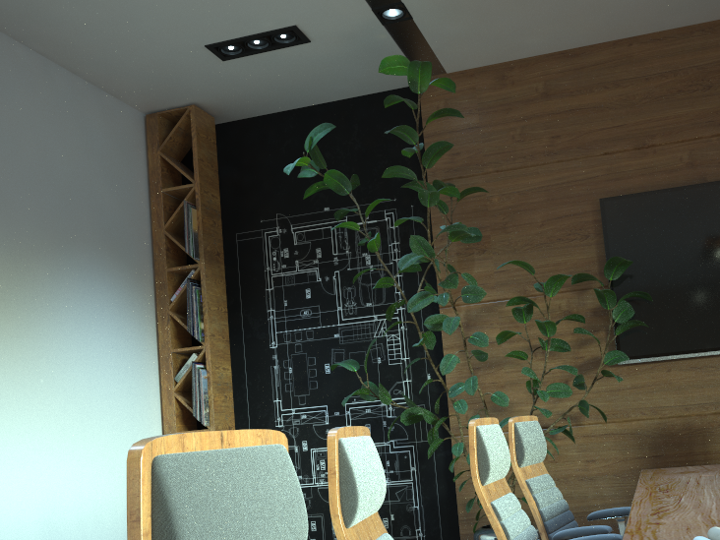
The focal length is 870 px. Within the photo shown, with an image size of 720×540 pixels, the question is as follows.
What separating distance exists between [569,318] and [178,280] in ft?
9.99

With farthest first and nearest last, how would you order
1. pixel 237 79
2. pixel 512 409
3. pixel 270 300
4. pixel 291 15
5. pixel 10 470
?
pixel 270 300 → pixel 237 79 → pixel 512 409 → pixel 291 15 → pixel 10 470

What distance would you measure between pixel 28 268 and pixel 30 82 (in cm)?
121

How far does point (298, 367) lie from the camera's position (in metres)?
6.73

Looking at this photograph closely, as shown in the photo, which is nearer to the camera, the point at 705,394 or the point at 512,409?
the point at 705,394

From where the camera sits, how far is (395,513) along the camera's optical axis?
20.7ft

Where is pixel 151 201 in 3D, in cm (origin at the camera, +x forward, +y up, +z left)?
(681, 52, 158)

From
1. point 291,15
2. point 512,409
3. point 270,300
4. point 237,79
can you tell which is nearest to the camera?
point 291,15

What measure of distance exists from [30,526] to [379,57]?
379 centimetres

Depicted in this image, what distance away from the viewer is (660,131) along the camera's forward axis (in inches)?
237

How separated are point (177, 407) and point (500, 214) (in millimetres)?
2774

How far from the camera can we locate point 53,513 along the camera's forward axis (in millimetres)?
5268

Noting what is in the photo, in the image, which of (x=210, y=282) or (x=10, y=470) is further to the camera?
(x=210, y=282)

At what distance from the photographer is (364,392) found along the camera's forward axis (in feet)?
19.4

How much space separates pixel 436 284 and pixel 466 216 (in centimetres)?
55

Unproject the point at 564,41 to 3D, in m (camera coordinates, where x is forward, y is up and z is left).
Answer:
(6.19, 1.60, -1.44)

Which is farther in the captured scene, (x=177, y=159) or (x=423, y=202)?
(x=177, y=159)

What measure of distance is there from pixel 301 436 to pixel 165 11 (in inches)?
124

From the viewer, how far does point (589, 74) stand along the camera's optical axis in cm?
624

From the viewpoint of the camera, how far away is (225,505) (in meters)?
1.08

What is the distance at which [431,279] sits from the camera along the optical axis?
6494 millimetres

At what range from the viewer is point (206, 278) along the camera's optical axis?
6.57 meters

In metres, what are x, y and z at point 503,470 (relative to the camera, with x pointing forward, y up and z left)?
(2.83, -0.66, -0.47)
